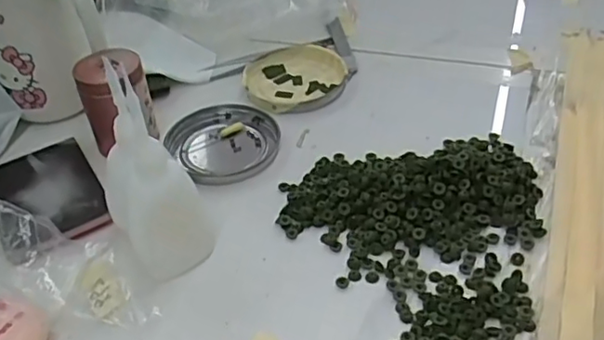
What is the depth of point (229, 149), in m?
0.429
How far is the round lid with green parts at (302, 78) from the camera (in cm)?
48.3
